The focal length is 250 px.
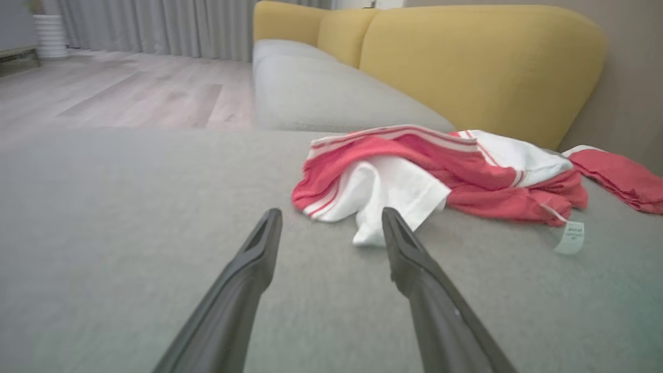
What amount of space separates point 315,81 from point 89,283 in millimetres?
811

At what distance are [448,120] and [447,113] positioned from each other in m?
0.029

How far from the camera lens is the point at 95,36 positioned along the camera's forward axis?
268.0 centimetres

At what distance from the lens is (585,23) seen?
0.581 meters

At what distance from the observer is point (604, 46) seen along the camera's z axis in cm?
60.1

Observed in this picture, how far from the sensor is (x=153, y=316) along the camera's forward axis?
14.4 centimetres

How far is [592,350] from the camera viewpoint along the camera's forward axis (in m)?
0.169

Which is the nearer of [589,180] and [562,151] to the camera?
[589,180]

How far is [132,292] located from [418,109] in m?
0.791

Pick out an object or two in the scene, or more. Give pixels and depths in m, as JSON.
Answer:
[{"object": "yellow backrest", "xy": [482, 67], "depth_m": 0.697}]

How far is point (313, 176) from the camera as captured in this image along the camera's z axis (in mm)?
230

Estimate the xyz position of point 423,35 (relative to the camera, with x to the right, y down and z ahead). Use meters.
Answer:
(0.354, -0.618, 0.945)

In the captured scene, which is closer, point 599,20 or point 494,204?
point 494,204

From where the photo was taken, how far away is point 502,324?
0.566 feet

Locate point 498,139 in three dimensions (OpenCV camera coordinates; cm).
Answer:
(22.5, -7.8, 33.4)

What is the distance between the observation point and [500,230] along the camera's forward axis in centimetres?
24.7

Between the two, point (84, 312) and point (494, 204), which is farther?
point (494, 204)

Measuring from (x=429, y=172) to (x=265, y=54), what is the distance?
159.3cm
